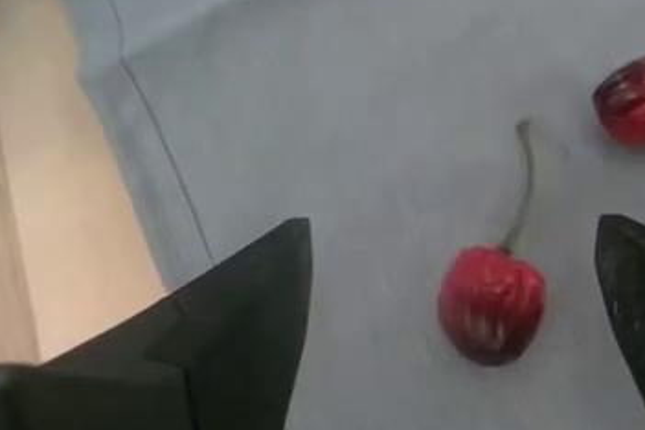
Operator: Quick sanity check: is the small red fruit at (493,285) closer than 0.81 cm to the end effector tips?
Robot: Nope.
